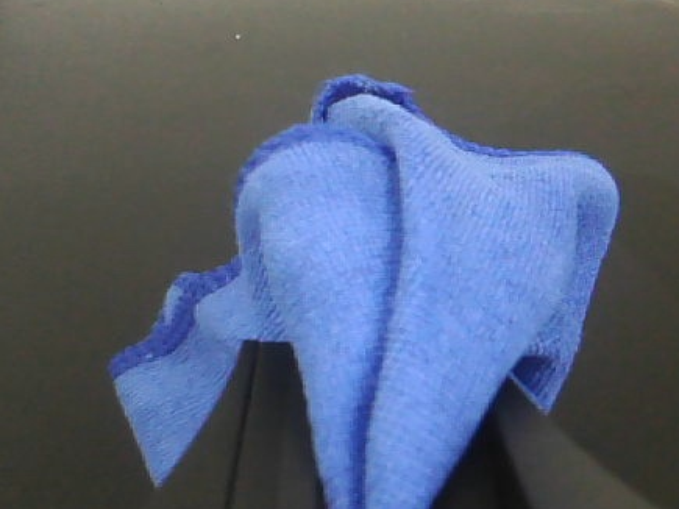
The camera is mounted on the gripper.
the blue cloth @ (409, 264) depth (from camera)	4.0 in.
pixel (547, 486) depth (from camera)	3.2 in.
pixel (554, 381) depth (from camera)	4.7 in.
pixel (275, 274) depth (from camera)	4.3 in.
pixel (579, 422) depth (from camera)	15.6 in.
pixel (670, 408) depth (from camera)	15.9 in.
